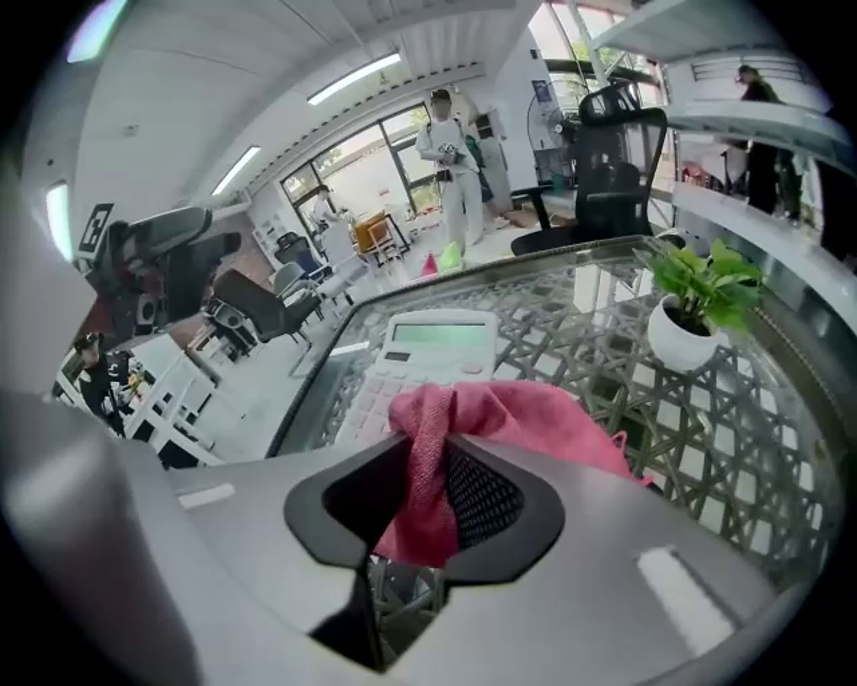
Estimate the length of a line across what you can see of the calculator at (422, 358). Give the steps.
Actual size ≈ 15.2 cm
Opposite edges: (355, 395), (496, 318)
Size in the image = √((496 - 355)² + (395 - 318)²) = 161 px
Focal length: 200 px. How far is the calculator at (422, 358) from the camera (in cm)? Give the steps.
Distance = focal length × actual size / size in the image = 200 × 15.2 / 161 = 18.9 cm
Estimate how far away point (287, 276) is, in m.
1.54
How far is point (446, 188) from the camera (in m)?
1.57
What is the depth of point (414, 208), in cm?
374.6
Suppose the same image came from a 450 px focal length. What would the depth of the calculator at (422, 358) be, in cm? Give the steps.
Distance = focal length × actual size / size in the image = 450 × 15.2 / 161 = 42.5 cm
